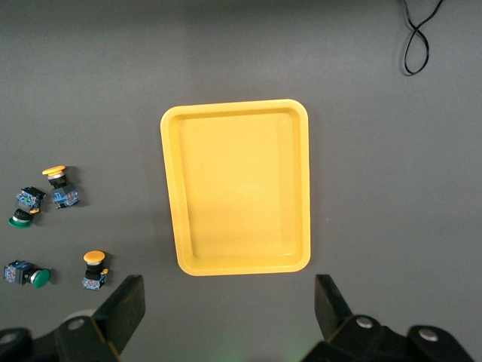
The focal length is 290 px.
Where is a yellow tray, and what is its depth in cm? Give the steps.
Location: (236, 160)
Edge pixels: (233, 103), (242, 273)
Apparent size = √((242 - 233)² + (273 - 103)²) = 170 px
Actual size ≈ 33.3 cm
Distance from the camera = focal length · actual size / apparent size = 290 · 33.3 / 170 = 56.8 cm
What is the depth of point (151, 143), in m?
0.567
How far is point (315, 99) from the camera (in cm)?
53.5
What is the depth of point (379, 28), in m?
0.505
